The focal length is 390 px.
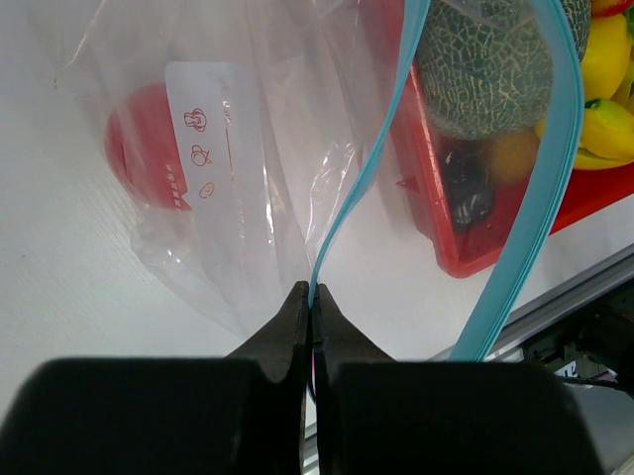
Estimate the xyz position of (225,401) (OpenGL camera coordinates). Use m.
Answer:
(-0.007, -0.013, -0.031)

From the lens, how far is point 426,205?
0.295 metres

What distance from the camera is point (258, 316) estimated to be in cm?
35.7

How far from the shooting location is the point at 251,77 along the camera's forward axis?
0.291 m

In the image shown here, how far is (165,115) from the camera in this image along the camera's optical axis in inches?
10.96

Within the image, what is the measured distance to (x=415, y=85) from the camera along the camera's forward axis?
0.822 feet

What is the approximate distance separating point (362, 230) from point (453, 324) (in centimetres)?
17.0

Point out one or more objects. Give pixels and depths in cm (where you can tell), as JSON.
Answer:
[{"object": "red round fruit", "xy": [140, 148], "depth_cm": 28.2}, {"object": "teal zipper", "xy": [362, 178]}, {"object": "bag", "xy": [249, 148], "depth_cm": 30.5}]

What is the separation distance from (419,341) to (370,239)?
0.474 ft

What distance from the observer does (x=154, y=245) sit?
312 millimetres

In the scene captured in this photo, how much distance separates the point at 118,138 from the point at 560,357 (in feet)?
1.835

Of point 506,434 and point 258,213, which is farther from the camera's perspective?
point 258,213

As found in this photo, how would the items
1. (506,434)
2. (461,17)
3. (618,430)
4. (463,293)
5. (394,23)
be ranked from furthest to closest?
(618,430), (463,293), (394,23), (461,17), (506,434)

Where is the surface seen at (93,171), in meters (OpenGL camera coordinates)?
(-0.165, 0.051, -0.282)

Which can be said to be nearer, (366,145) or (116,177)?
(116,177)

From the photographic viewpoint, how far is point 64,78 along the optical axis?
258mm

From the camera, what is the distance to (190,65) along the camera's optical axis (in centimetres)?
27.2

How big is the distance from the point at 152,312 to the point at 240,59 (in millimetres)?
218
